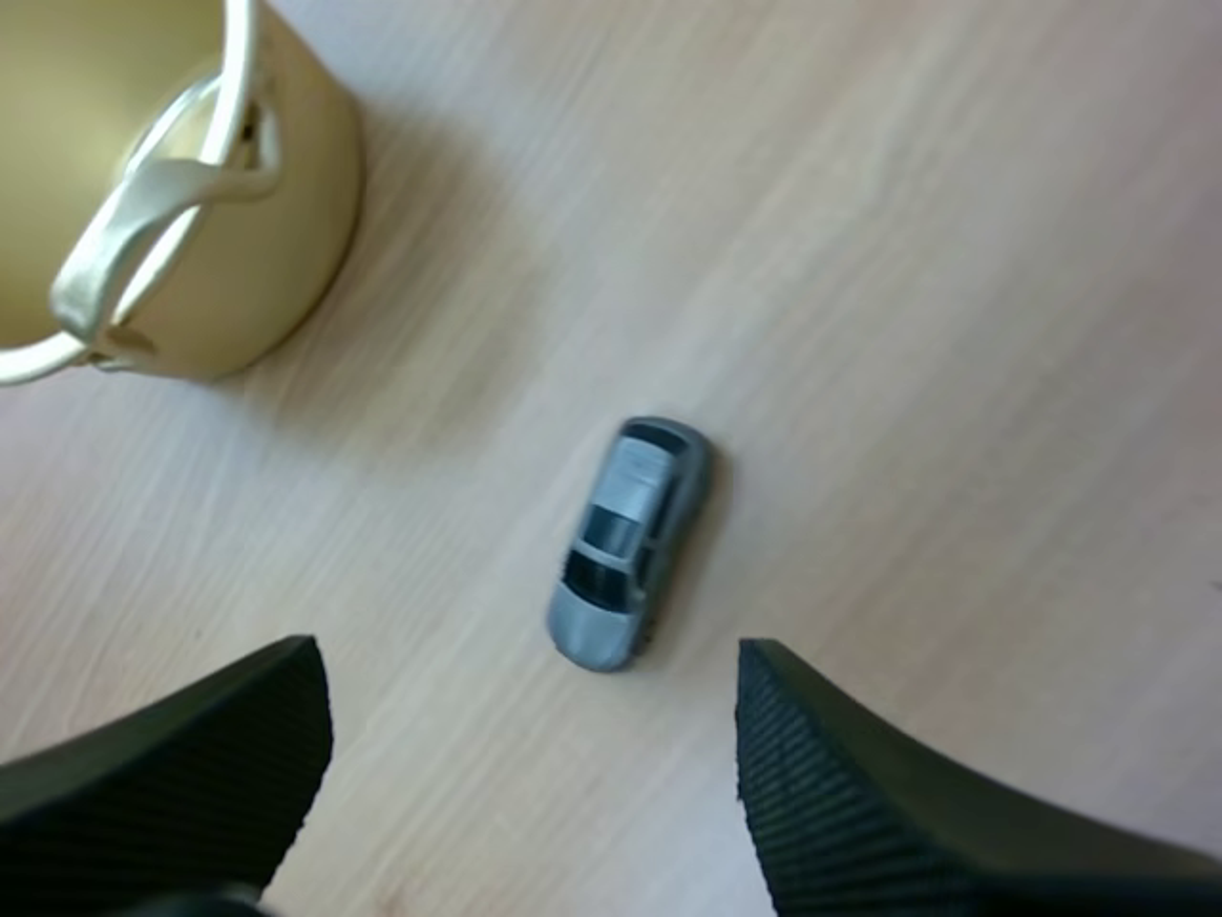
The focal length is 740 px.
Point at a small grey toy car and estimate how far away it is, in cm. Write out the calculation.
Pixel: (652, 488)
Edge pixels: (577, 664), (679, 423)
Apparent size = sqrt((679 - 577)^2 + (664 - 423)^2) = 262 px
Physical size: about 6.8 cm
Distance = focal length * physical size / apparent size = 740 * 6.8 / 262 = 19.2 cm
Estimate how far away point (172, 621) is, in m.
0.262
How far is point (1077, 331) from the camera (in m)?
0.167
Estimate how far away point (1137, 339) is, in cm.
16.2
